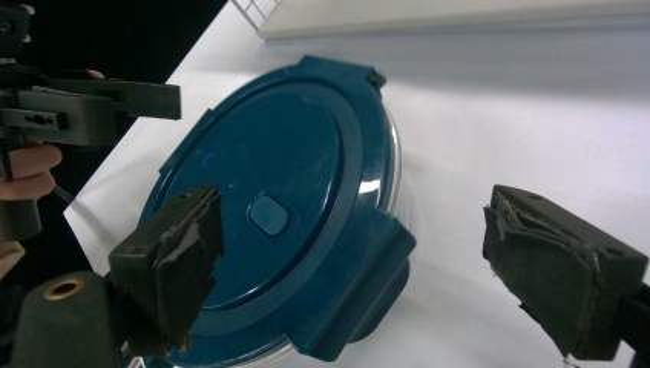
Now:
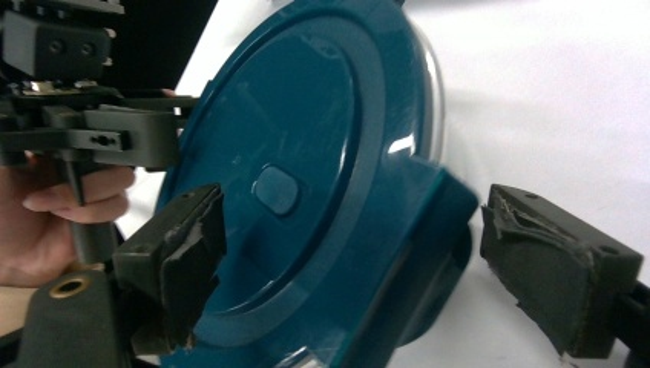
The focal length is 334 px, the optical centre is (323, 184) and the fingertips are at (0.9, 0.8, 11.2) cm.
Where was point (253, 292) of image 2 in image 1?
[240, 293]
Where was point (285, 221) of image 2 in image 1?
[275, 241]
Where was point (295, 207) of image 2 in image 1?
[283, 231]
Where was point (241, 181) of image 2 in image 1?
[237, 203]
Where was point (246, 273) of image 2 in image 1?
[233, 279]
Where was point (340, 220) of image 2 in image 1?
[318, 245]
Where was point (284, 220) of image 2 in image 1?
[273, 239]
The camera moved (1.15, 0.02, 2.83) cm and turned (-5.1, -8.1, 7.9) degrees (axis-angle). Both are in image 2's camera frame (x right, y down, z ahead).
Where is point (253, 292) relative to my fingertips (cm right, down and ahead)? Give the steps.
Match in image 1: (240, 293)
Lens distortion: small
Corrected for the turn = (240, 293) rotated by (5.1, 8.1, -7.9) degrees = (303, 266)
Shift in x = 303 - 253 = 50 px
Pixels from centre = 303 - 323 = -20 px
Depth = (focal length · move right - pixels from centre · move ahead) / shift = (334 · 1.15 - (-20) · 2.83) / 50 = (384.1 - (-56.6)) / 50 = 440.7 / 50 = 8.8 cm
Right of the camera = (x - centre x) · depth / focal length = (253 - 323) · 8.8 / 334 = -1.8 cm
Down from the camera = (y - centre y) · depth / focal length = (292 - 184) · 8.8 / 334 = 2.8 cm
Offset = (right, down, depth) - fingertips = (-1.8, 2.8, 8.8) - (0.9, 0.8, 11.2) = (-2.7, 2.0, -2.4) cm
Would closing now pinch that exact spot? maybe
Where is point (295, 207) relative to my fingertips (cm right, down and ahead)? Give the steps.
Match in image 1: (283, 231)
Lens distortion: small
Corrected for the turn = (283, 231) rotated by (5.1, 8.1, -7.9) degrees = (335, 203)
Shift in x = 335 - 295 = 40 px
Pixels from centre = 335 - 323 = 12 px
Depth = (focal length · move right - pixels from centre · move ahead) / shift = (334 · 1.15 - 12 · 2.83) / 40 = (384.1 - 33.96) / 40 = 350.14 / 40 = 8.8 cm
Right of the camera = (x - centre x) · depth / focal length = (295 - 323) · 8.8 / 334 = -0.7 cm
Down from the camera = (y - centre y) · depth / focal length = (207 - 184) · 8.8 / 334 = 0.6 cm
Offset = (right, down, depth) - fingertips = (-0.7, 0.6, 8.8) - (0.9, 0.8, 11.2) = (-1.6, -0.2, -2.4) cm
Would closing now pinch that exact spot? yes
